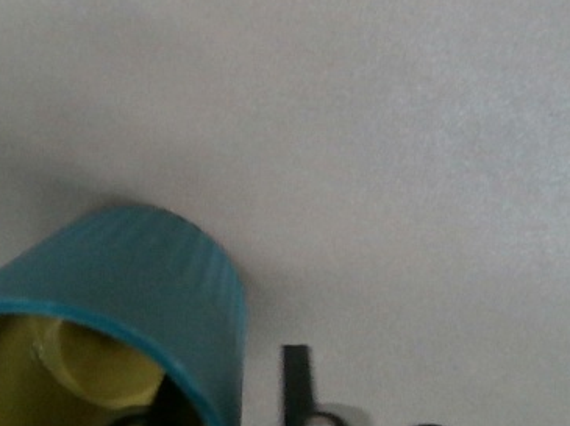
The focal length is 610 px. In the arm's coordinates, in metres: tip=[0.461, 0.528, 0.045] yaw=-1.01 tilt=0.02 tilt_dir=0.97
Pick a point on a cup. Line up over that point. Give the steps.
Cup: at (113, 281)
Going straight down, the gripper lands at: (240, 378)
Error right in the image ≈ -0.027 m
Error up in the image ≈ 0.035 m
Image right, in the arm's axes = (cos(yaw), sin(yaw)) = (cos(-1.01), sin(-1.01)) = (0.532, -0.847)
Image up, in the arm's axes = (-sin(yaw), cos(yaw)) = (0.847, 0.532)
Move = error right × image right + error up × image up = -0.027 × (0.532, -0.847) + 0.035 × (0.847, 0.532) = (0.015, 0.041) m
New position = tip + move = (0.461, 0.528) + (0.015, 0.041) = (0.476, 0.569) m
Length of the move = √(0.015² + 0.041²) = 0.044 m
Already lined up (within 0.02 m)? 0.044 ≥ 0.02, so no
